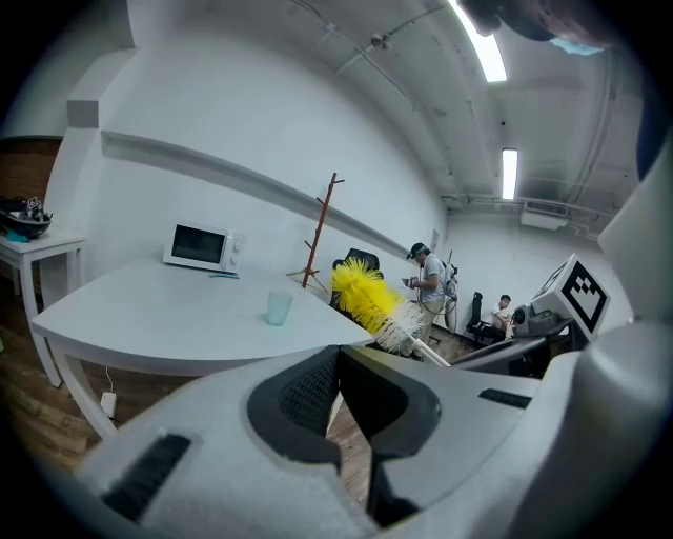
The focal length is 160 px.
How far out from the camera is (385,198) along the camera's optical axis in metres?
1.95

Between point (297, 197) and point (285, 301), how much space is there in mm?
1216

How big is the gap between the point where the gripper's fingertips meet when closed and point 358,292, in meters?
0.07

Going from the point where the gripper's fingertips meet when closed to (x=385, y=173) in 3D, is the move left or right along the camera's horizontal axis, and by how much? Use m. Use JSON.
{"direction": "right", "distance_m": 0.635}

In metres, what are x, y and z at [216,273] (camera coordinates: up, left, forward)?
(-0.023, 0.684, 0.778)

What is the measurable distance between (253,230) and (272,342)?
3.619 feet

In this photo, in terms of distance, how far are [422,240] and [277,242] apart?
2.66m

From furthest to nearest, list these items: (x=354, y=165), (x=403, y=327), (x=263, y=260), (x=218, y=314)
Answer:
1. (x=354, y=165)
2. (x=263, y=260)
3. (x=218, y=314)
4. (x=403, y=327)

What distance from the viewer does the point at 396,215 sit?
2168mm

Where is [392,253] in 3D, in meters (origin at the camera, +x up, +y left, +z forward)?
(0.267, -0.936, 2.545)

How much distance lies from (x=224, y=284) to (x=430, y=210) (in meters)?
3.56

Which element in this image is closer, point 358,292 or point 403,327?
point 403,327

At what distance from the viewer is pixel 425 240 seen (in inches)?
115.12

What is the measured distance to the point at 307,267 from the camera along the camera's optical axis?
1318mm

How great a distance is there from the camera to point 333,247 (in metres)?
1.78

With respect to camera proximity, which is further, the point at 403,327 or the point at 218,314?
the point at 218,314

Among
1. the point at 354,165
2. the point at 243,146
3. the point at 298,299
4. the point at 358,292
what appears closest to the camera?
the point at 358,292

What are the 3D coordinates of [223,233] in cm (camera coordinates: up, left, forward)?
(19.8, 61.9, 75.4)

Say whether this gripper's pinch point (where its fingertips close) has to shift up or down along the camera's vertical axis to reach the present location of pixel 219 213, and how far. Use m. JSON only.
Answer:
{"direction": "up", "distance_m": 0.475}

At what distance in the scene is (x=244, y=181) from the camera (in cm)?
106.8

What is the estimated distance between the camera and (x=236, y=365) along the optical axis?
26.9 cm

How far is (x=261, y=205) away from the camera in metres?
1.20

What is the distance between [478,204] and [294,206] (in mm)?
4213

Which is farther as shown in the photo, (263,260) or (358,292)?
(263,260)

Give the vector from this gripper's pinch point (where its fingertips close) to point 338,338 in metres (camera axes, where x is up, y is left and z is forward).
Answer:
(-0.174, 0.002, 0.386)

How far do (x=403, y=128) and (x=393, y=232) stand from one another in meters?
1.60

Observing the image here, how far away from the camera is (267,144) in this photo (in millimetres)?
999
